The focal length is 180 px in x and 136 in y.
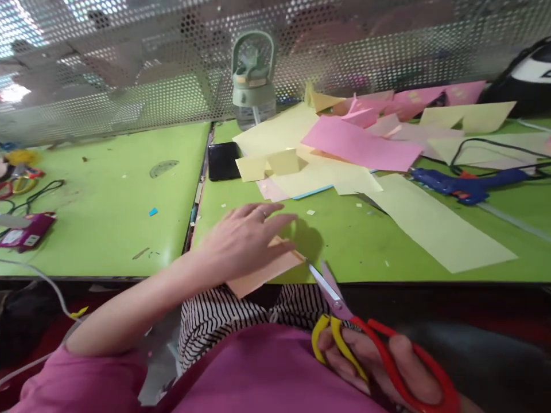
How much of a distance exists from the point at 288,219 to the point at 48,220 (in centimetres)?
55.3

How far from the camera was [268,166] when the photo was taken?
15.27 inches

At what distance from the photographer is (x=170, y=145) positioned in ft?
1.52

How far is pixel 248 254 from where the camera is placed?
0.590 feet

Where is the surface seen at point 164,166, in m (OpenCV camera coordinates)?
(-0.284, -0.138, 0.419)

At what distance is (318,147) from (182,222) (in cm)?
34.4

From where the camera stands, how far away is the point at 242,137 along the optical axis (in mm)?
464

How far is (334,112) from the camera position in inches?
19.31

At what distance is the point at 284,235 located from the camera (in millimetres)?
308

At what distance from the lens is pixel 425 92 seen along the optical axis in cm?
48.2

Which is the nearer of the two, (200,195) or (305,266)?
(305,266)

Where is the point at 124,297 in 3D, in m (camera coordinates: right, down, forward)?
(-0.166, 0.133, 0.171)

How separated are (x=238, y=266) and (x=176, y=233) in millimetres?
197

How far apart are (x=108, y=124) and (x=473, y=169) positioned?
1.02m

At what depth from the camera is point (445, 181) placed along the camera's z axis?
1.166ft

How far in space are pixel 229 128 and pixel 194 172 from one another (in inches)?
9.79

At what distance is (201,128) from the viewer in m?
0.51

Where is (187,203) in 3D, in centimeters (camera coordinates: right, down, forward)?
(-18.3, -0.9, 34.8)

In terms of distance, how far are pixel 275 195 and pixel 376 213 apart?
166 millimetres
